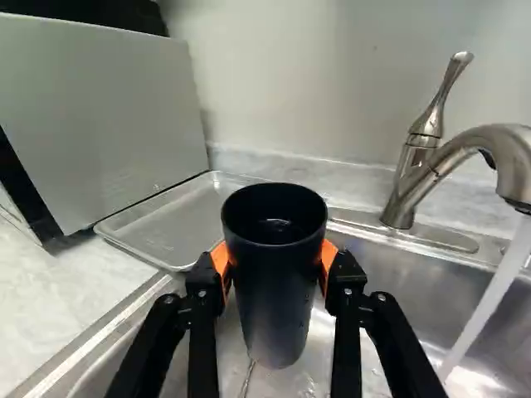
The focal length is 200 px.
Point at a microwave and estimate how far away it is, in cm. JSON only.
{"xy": [109, 116], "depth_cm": 32.9}
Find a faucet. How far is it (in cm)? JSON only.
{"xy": [408, 183], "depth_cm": 30.6}
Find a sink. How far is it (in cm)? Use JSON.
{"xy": [390, 278], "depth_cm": 36.8}
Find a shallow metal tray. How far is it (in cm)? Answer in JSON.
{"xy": [170, 228], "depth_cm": 38.7}
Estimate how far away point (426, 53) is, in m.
0.33
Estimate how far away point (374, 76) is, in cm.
37.5
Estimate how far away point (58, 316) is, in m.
0.23
